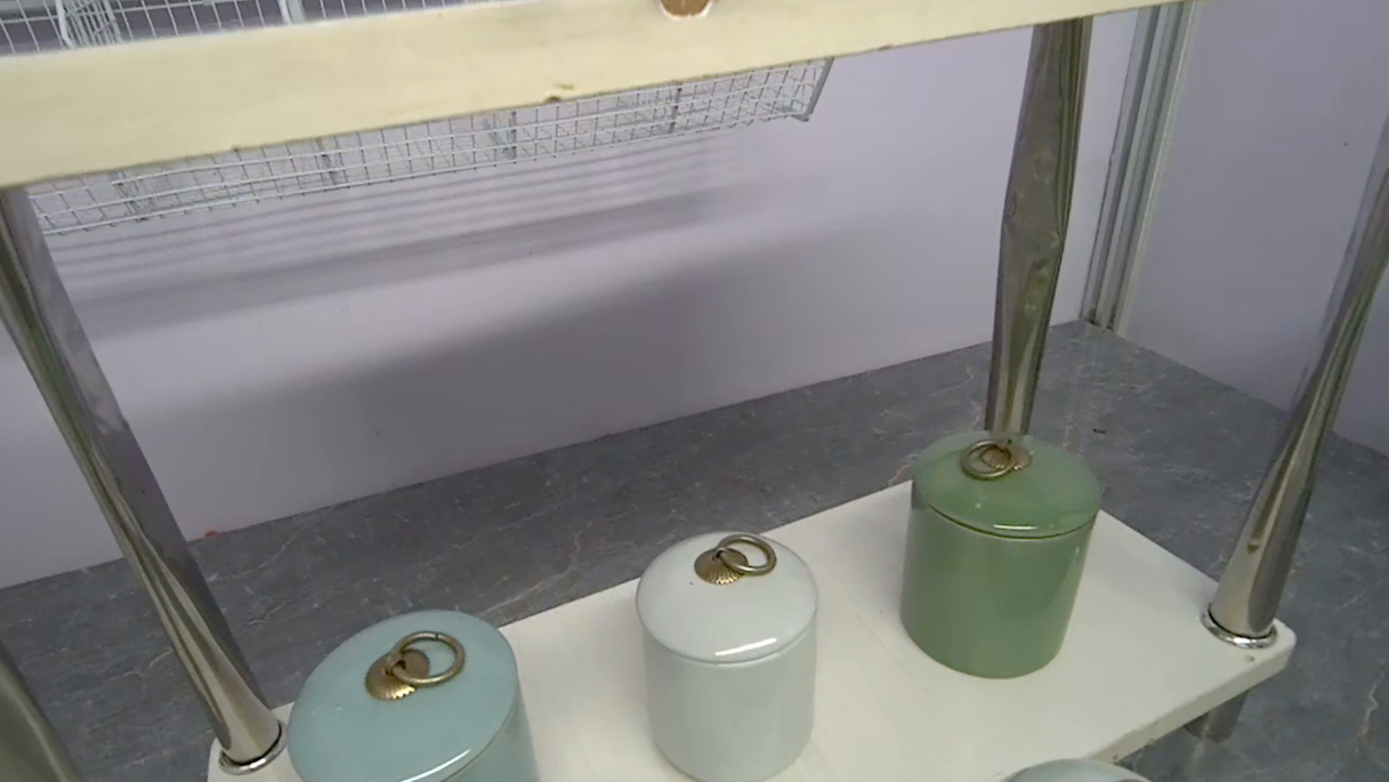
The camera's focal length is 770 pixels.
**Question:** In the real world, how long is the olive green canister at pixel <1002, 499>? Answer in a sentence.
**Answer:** It comes to about 10.8 centimetres.

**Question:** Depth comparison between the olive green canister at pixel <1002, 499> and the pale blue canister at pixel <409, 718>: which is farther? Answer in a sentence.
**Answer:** That's the olive green canister.

